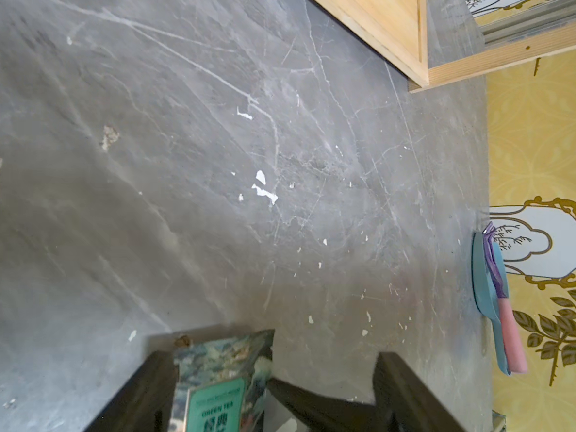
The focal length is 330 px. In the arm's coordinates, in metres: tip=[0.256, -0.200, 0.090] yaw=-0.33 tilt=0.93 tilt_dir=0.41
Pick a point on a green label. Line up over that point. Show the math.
Green label: at (213, 416)
Spot straight below the gripper: (268, 370)
Gap right in the picture: about 0.041 m (measured parallel to the ground, though from here the point appears left of the landing spot)
Gap up in the picture: about -0.058 m
Picture right, in the arm's axes = (cos(yaw), sin(yaw)) = (cos(-0.33), sin(-0.33)) = (0.946, -0.324)
Picture up, in the arm's axes = (-sin(yaw), cos(yaw)) = (0.324, 0.946)
Move = gap right * picture right + gap up * picture up = 0.041 * (0.946, -0.324) + (-0.058) * (0.324, 0.946) = (0.020, -0.068) m
Target = tip + move = (0.256, -0.200) + (0.020, -0.068) = (0.276, -0.268) m
Length of the move = sqrt(0.020^2 + (-0.068)^2) = 0.071 m
Lined up already (within 0.02 m)? 0.071 >= 0.02, so no
